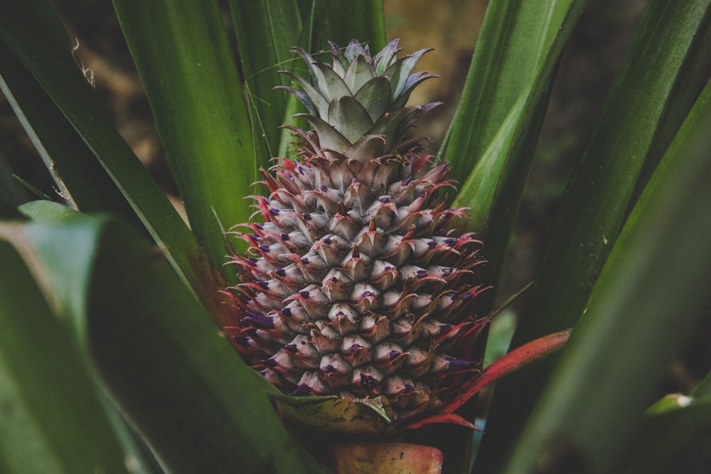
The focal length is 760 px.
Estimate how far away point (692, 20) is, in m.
0.365
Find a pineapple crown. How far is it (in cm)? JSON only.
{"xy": [360, 96], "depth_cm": 36.4}
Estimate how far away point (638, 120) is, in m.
0.381
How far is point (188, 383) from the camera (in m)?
0.258
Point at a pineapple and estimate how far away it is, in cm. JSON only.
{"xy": [357, 250], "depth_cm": 35.1}
